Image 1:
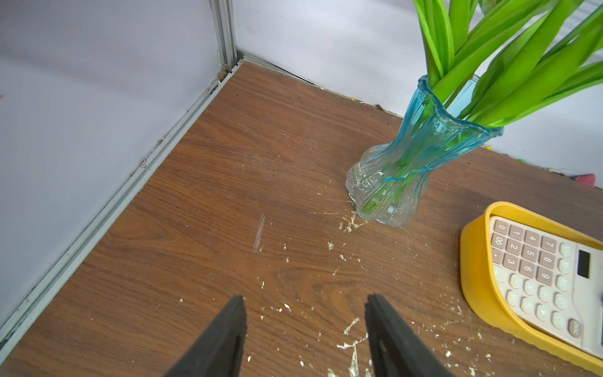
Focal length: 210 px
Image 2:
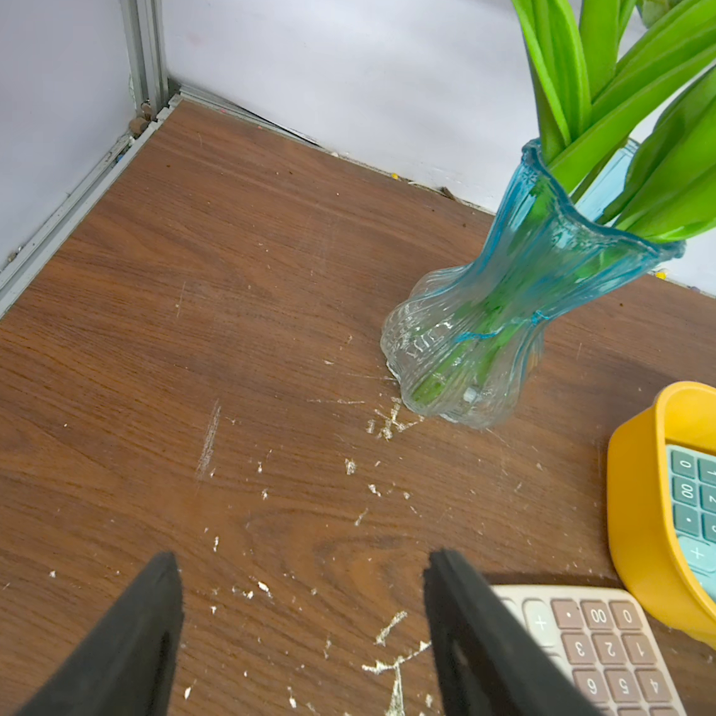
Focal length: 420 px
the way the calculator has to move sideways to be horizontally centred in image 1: left.
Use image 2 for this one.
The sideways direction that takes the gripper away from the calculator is left.
